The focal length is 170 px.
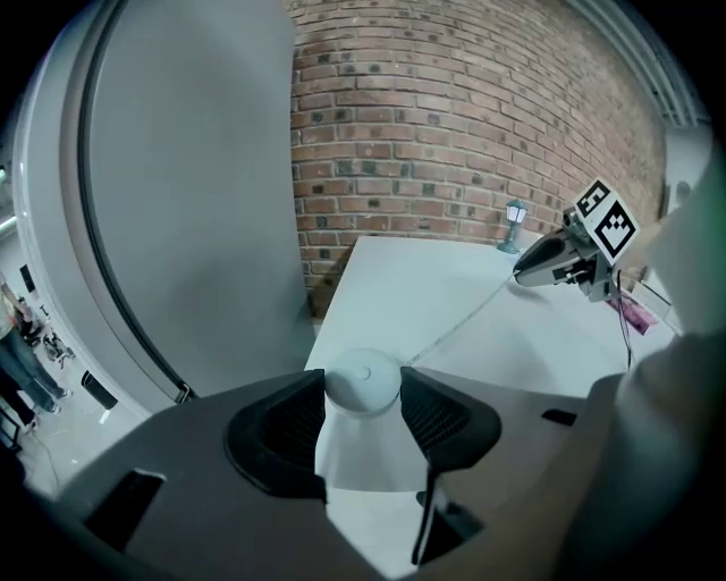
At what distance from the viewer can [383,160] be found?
0.463 m

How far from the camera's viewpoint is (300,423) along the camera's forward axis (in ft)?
0.213

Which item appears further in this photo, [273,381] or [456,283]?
[456,283]

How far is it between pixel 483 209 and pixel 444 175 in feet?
0.638

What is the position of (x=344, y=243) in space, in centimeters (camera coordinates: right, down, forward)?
(-6.2, -16.2, 60.8)

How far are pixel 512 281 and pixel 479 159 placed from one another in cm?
44.2

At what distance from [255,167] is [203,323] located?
308mm

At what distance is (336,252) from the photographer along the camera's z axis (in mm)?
627

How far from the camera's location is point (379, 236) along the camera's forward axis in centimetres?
58.6

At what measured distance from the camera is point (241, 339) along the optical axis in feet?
0.894

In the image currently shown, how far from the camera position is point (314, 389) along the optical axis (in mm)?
82

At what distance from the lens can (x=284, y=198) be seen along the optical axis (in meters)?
0.413

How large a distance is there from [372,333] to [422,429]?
12.5cm

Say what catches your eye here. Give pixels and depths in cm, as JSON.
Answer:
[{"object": "small round white tape measure", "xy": [364, 381], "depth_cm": 9.7}]

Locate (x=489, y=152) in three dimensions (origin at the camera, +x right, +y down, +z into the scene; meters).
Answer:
(0.436, -0.461, 0.409)

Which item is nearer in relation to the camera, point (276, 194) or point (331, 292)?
point (276, 194)

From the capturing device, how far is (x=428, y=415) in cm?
6.8

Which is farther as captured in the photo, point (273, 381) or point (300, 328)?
point (300, 328)
